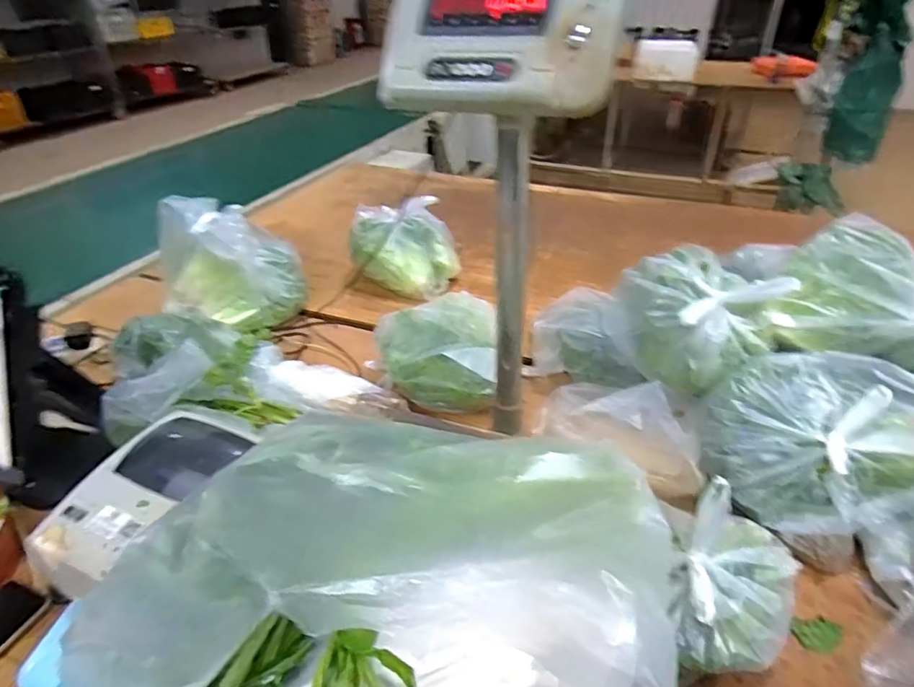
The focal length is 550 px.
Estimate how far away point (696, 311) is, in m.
0.776
